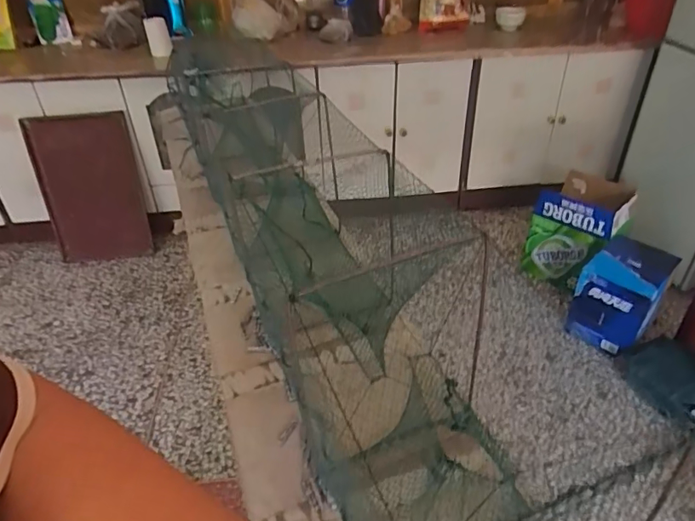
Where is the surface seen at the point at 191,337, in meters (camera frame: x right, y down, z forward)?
(-0.519, 0.257, 1.673)

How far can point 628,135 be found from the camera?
221.4 cm

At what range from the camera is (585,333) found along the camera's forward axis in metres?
1.62

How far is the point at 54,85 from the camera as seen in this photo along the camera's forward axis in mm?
1637

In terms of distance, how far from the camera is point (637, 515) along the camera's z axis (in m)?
1.21

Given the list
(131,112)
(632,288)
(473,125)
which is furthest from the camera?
(473,125)

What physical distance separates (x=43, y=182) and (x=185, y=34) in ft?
2.44

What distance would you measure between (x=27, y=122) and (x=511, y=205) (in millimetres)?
1999

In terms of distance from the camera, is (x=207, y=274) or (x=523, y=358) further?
(x=523, y=358)

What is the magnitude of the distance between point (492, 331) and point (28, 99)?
5.693 ft

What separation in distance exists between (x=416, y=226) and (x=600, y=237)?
79.8cm

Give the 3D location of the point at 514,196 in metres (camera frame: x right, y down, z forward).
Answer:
(0.789, -0.302, 2.348)

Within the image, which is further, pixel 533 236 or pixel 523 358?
pixel 533 236

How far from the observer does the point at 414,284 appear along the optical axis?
6.148ft

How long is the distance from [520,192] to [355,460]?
6.607 feet

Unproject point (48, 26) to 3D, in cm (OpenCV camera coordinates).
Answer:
(-110.1, -86.2, 186.2)

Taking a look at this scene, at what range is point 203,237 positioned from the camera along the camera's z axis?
0.98 meters

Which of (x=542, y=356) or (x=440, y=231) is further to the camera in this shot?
(x=440, y=231)

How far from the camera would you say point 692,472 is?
1229mm

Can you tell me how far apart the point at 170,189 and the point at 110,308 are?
510 millimetres

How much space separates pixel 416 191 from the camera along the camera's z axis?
223.6cm

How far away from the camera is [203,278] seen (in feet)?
2.86

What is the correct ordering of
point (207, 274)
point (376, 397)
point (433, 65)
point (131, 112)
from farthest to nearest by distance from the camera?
1. point (433, 65)
2. point (131, 112)
3. point (207, 274)
4. point (376, 397)
